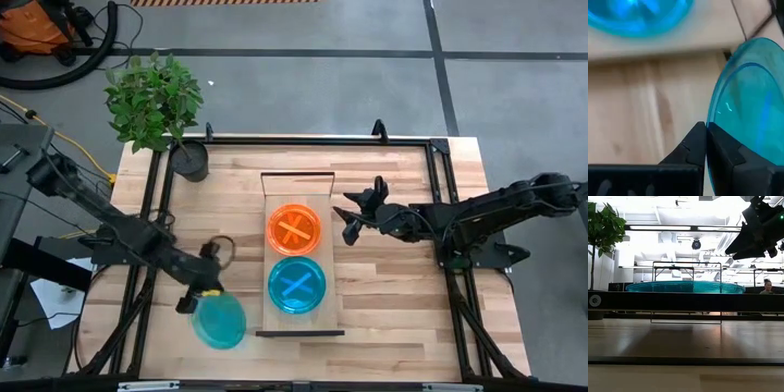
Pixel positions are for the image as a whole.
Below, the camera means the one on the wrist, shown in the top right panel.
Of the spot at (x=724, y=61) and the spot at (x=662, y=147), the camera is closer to the spot at (x=662, y=147).
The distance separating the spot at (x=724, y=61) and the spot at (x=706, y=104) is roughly 0.07 m.
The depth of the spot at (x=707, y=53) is 0.25 m.
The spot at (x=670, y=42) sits 0.22 m from the camera.
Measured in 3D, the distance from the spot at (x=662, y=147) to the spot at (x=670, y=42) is 0.13 m.
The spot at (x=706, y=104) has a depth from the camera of 0.23 m.
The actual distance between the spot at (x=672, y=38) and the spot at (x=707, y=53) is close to 0.05 m.
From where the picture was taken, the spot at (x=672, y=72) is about 0.24 m away.
